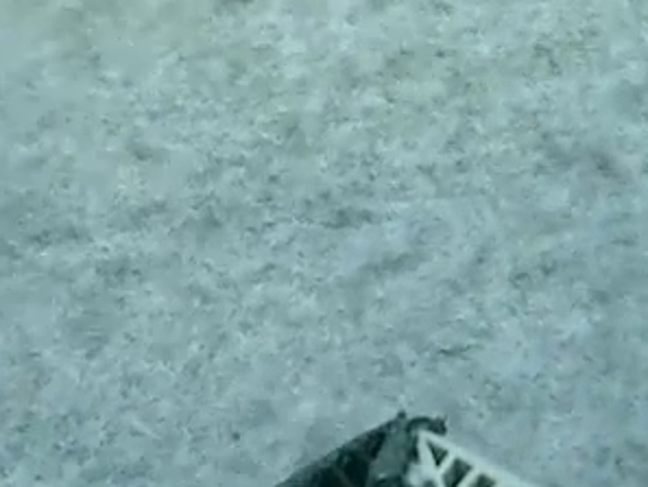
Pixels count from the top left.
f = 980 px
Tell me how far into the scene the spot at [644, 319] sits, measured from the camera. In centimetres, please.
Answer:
18.6
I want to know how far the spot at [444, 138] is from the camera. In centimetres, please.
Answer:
22.2
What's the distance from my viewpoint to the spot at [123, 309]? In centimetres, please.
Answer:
22.4
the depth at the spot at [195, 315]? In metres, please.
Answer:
0.218
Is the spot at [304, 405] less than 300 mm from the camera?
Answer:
Yes
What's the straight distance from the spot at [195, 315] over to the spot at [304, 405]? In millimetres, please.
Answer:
34
